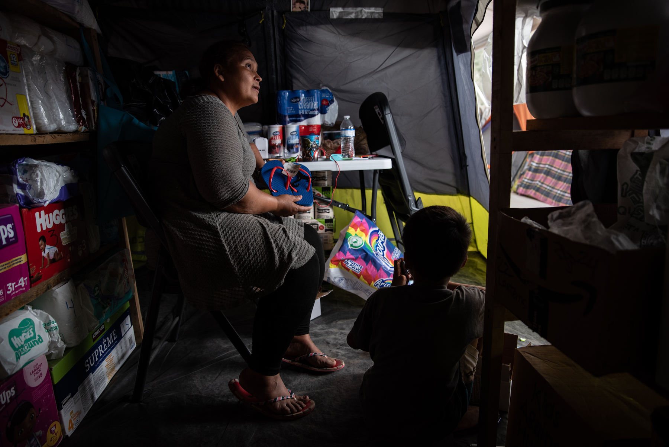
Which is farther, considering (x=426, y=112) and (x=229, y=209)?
(x=426, y=112)

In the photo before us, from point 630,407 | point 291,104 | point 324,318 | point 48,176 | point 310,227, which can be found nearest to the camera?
point 630,407

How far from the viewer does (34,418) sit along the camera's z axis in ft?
3.16

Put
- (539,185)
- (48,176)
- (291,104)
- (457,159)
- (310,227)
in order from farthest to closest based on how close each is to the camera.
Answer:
(539,185)
(457,159)
(291,104)
(310,227)
(48,176)

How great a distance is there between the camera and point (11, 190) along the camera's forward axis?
3.17 ft

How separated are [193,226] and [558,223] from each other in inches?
34.3

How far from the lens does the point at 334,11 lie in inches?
95.8

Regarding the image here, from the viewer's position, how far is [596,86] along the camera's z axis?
55cm

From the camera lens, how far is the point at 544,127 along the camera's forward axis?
711 millimetres

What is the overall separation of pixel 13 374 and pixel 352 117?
2173 mm

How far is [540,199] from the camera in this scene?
411cm

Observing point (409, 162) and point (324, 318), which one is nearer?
point (324, 318)

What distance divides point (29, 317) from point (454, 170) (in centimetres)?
248

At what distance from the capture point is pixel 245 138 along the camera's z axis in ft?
4.15

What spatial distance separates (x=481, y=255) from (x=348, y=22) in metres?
1.78

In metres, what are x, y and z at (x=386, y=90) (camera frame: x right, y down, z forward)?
(0.35, -0.89, 2.60)

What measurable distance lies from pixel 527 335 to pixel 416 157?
148cm

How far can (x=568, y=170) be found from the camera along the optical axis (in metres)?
3.92

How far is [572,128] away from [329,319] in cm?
140

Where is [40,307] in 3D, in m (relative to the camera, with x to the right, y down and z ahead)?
(-0.84, 0.24, 1.10)

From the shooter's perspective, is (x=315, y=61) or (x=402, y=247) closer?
(x=402, y=247)

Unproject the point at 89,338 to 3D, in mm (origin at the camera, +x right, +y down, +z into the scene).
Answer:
(-792, 371, 1246)

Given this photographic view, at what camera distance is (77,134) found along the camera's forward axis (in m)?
1.27
